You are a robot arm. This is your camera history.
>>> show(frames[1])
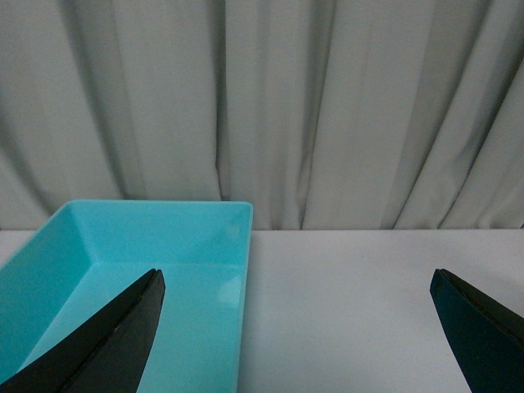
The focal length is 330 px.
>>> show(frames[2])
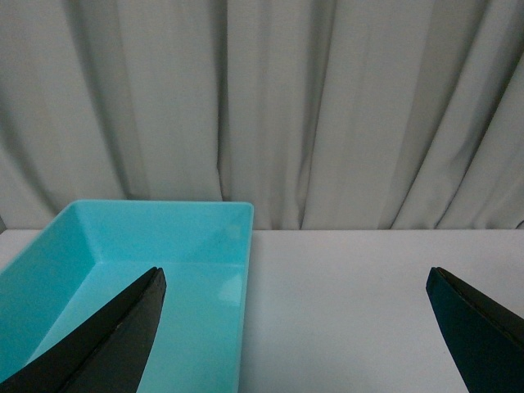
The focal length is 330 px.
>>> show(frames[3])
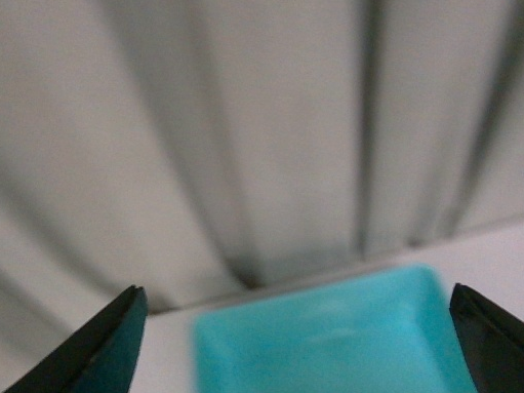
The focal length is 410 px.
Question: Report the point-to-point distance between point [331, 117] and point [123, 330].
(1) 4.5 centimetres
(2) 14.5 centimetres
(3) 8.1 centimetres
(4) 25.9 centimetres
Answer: 4

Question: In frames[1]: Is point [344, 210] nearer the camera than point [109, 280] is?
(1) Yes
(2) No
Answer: 2

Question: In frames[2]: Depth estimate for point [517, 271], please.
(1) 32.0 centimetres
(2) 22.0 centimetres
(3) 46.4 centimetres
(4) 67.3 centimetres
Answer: 3

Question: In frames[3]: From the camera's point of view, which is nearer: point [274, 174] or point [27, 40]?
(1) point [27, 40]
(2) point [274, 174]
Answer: 1

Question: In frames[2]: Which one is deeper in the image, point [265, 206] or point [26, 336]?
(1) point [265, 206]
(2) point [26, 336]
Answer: 1

